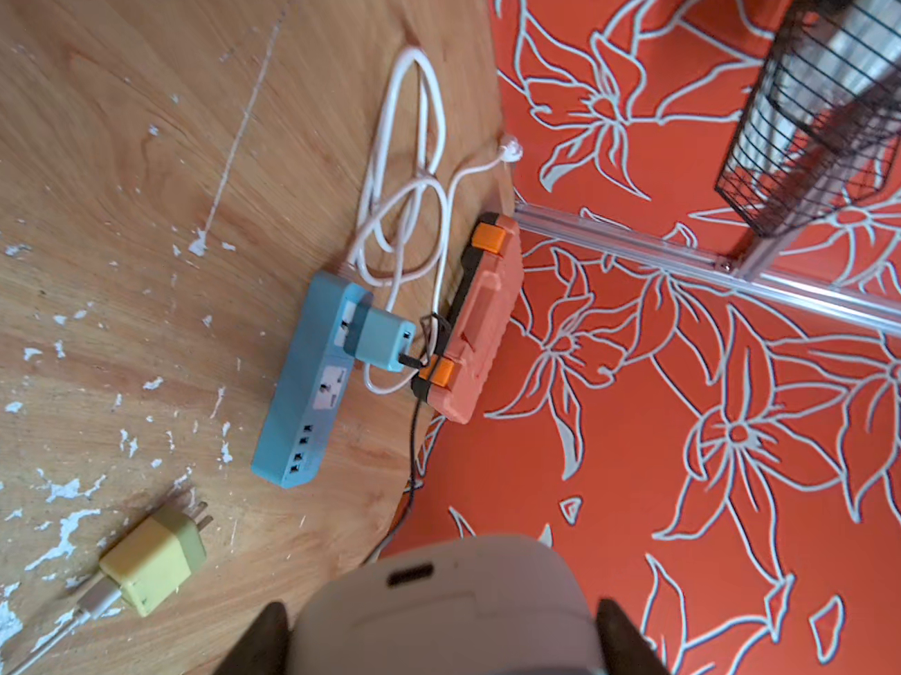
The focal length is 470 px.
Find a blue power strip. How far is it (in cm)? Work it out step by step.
Location: (317, 367)
Edges: (278, 485), (346, 280)
Size in pixels = √((346 - 278)² + (485 - 280)²) = 216 px
Actual size ≈ 15.4 cm
Depth = focal length × actual size / size in pixels = 470 × 15.4 / 216 = 33.5 cm
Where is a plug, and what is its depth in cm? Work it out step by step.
Location: (156, 557)
Edges: (139, 524), (188, 578)
Size in pixels = √((188 - 139)² + (578 - 524)²) = 73 px
Actual size ≈ 4.4 cm
Depth = focal length × actual size / size in pixels = 470 × 4.4 / 73 = 28.3 cm
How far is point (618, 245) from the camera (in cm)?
84.3
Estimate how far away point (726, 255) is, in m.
0.783
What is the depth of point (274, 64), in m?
0.265
